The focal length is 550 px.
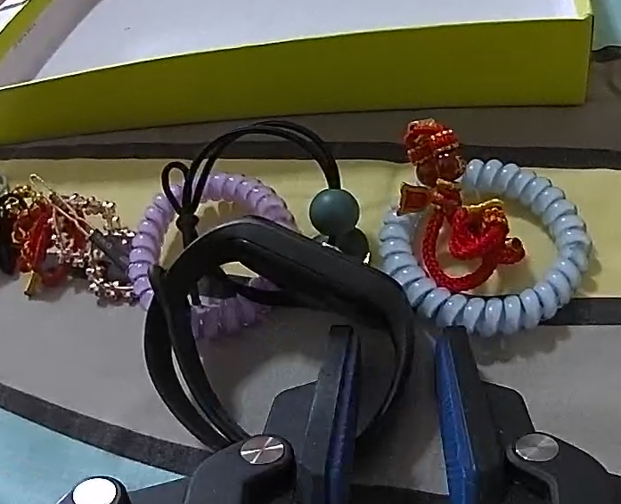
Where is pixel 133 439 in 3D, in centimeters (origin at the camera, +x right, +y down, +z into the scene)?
(-4.9, 5.0, 13.6)

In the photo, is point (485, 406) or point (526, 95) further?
point (526, 95)

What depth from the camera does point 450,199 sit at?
13.7cm

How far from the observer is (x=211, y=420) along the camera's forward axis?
123mm

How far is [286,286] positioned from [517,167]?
0.071 m

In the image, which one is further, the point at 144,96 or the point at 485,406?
the point at 144,96

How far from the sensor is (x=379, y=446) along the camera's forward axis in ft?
0.389

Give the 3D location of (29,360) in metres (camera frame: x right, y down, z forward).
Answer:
(-0.093, 0.036, 0.161)

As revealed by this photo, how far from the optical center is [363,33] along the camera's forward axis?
0.149 metres

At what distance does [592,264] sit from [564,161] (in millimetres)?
37

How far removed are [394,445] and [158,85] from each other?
14.2 centimetres

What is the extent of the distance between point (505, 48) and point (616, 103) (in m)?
0.045

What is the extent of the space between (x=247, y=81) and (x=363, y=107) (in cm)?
4.0

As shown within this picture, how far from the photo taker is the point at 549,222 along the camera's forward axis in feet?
0.442

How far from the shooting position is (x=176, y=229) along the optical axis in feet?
0.563

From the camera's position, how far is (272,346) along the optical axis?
14.1 centimetres

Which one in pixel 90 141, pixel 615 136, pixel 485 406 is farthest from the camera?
pixel 90 141

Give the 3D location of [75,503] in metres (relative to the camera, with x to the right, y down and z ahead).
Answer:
(-0.036, 0.037, 0.070)

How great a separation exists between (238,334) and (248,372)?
12 millimetres

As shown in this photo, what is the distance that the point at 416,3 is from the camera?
20.8 centimetres

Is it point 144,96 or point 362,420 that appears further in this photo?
point 144,96

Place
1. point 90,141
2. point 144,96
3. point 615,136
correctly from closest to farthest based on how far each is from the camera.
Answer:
point 615,136 < point 144,96 < point 90,141

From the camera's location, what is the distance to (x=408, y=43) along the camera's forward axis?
15.0 centimetres
